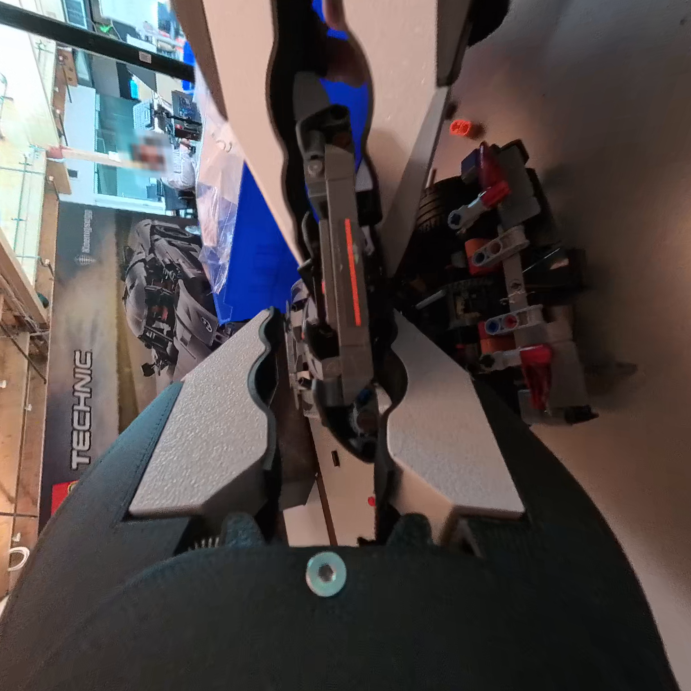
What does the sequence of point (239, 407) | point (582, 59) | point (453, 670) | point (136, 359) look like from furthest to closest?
point (136, 359), point (582, 59), point (239, 407), point (453, 670)

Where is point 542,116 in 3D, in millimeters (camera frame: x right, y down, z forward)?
(93, -109, 162)

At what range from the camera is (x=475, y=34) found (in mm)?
109

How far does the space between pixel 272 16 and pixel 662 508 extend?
217mm

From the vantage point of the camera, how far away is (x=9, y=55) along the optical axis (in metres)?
4.183

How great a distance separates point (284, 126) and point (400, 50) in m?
0.045

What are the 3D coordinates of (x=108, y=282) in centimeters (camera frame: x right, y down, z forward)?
(-27.9, -7.4, 37.2)

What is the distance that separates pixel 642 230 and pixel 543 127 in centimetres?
6.9

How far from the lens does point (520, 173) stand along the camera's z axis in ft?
0.445

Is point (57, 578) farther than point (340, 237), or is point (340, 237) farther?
point (340, 237)

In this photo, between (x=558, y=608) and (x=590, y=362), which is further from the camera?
(x=590, y=362)

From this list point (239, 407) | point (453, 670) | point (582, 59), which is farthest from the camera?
point (582, 59)

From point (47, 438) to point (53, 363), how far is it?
75mm

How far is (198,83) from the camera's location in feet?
1.083

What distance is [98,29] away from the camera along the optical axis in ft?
14.736

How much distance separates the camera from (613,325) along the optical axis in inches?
5.64

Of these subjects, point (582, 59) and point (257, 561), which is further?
point (582, 59)

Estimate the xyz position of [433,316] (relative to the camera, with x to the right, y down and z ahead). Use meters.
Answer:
(0.043, -0.014, 0.166)

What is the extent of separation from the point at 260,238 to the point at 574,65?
9.05 inches

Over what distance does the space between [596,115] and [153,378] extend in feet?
1.318

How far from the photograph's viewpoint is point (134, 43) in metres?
3.843

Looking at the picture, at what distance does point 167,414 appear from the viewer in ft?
0.261

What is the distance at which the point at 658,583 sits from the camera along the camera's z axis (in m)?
0.135
